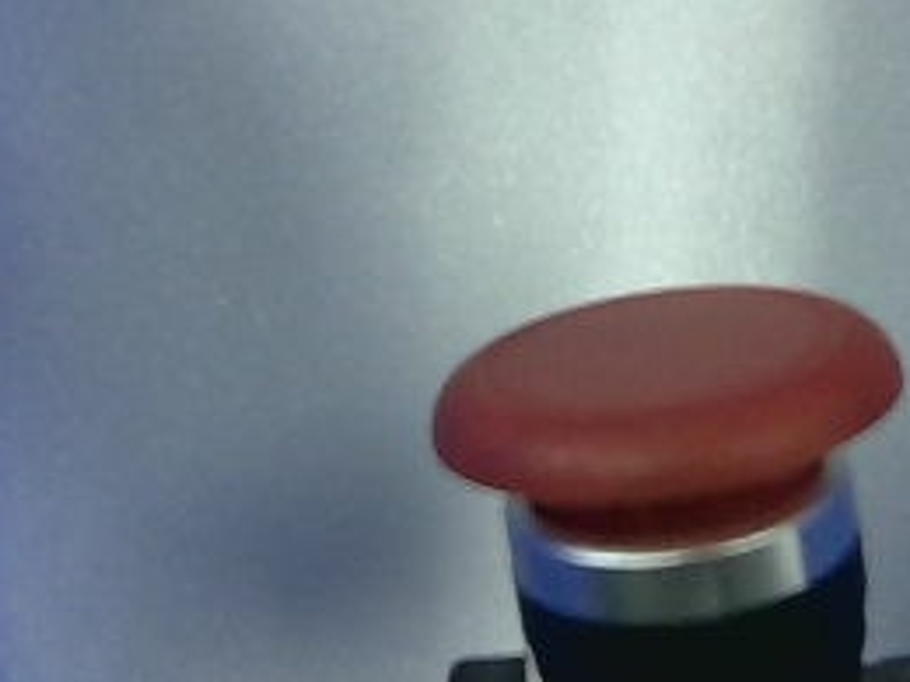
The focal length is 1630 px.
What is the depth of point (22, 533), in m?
0.187
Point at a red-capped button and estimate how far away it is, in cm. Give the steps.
Position in the image: (656, 417)
Endpoints: (435, 414), (883, 414)
Span in pixels = 883 - 435 = 448 px
Actual span ~ 3.9 cm
Distance from the camera = focal length * actual span / span in pixels = 1630 * 3.9 / 448 = 14.2 cm
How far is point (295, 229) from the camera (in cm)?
18.3
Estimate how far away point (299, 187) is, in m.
0.181
